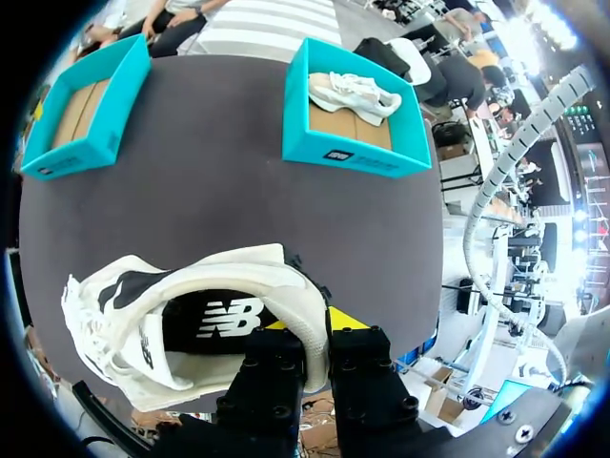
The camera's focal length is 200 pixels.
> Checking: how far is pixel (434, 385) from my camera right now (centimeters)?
Roughly 122 centimeters from the viewpoint.
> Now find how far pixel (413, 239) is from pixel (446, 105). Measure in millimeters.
approx 1523 millimeters
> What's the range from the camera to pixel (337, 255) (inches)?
Pixel (337, 255) sits about 19 inches away.
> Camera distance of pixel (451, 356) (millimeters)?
Somewhere near 2448 millimeters.
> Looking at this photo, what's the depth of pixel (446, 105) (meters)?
Roughly 1.22 meters.
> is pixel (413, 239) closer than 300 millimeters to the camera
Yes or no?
No.
